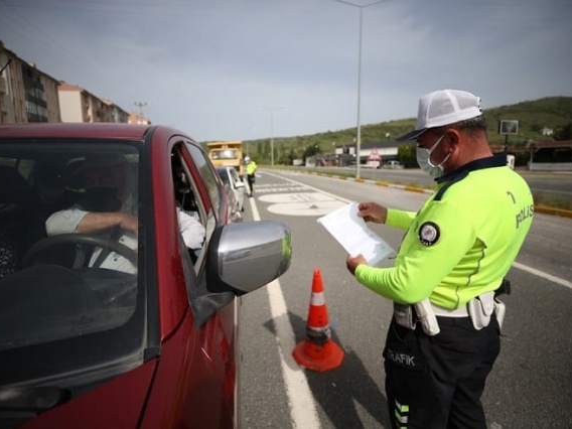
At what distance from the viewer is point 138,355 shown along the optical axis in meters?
0.91

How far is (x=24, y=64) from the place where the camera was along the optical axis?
4222 cm

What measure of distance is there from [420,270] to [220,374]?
2.73 ft

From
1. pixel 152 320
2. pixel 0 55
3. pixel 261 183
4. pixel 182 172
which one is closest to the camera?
pixel 152 320

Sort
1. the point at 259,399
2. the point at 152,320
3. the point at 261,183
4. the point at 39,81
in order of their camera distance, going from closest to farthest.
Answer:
the point at 152,320 < the point at 259,399 < the point at 261,183 < the point at 39,81

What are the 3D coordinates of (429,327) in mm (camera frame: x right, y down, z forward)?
(598, 473, 1394)

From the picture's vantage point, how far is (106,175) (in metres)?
1.36

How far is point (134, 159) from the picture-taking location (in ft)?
4.62

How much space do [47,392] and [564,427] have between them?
2776 mm

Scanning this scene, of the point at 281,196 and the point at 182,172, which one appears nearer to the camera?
the point at 182,172

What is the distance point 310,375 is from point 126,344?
6.53 ft

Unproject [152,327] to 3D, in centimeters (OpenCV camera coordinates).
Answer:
(-39, 33, 97)

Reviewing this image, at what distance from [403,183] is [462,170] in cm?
1944

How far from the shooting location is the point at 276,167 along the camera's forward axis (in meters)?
71.2

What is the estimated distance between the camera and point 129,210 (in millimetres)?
1257

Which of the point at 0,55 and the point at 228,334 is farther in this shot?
the point at 0,55

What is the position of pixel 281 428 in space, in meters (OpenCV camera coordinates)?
(-0.03, 1.33, 2.06)

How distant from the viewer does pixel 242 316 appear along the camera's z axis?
3.51m

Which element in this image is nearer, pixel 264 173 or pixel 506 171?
pixel 506 171

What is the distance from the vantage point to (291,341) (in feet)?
10.0

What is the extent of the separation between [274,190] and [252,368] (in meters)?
15.1

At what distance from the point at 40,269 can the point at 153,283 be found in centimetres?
43

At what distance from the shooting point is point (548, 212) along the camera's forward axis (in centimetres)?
958
